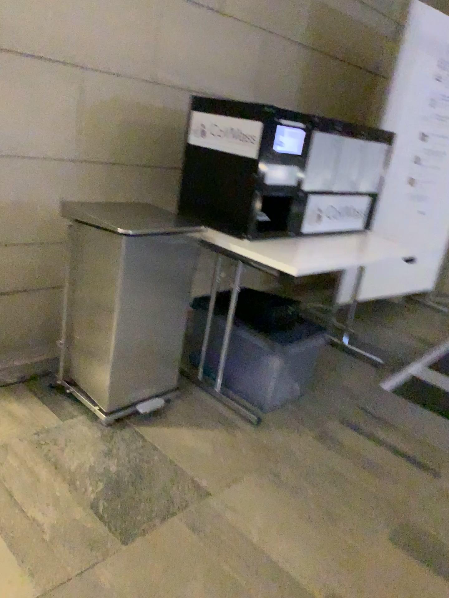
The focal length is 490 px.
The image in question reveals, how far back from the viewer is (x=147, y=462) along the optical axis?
173 cm

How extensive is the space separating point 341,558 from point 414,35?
2.98 meters

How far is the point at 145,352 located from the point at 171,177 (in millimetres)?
1141

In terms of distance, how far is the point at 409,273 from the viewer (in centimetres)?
353

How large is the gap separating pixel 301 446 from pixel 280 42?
2.23 m

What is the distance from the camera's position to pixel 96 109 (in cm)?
221

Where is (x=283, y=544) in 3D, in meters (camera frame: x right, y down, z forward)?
(0.18, 0.75, 1.48)

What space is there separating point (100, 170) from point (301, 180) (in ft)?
3.13

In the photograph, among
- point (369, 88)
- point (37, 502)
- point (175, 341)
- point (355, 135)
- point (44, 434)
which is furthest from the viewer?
point (369, 88)

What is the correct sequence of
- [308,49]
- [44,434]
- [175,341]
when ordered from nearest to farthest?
[44,434]
[175,341]
[308,49]

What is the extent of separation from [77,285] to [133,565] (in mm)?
1093

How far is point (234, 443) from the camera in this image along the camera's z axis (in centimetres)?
192

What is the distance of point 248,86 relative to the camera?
2.79 metres

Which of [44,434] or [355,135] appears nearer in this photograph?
[44,434]

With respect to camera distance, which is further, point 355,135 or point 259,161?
point 355,135

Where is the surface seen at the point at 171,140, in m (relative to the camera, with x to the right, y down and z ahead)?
(-0.27, -0.79, 2.57)

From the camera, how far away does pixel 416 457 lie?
202cm

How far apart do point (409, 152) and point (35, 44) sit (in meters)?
2.18

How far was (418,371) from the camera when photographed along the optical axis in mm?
2779

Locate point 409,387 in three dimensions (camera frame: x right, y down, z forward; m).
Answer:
(0.97, 0.50, 2.59)

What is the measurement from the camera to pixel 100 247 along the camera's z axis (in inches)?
69.1

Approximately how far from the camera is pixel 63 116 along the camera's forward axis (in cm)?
212

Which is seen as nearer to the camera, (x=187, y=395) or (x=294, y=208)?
(x=294, y=208)
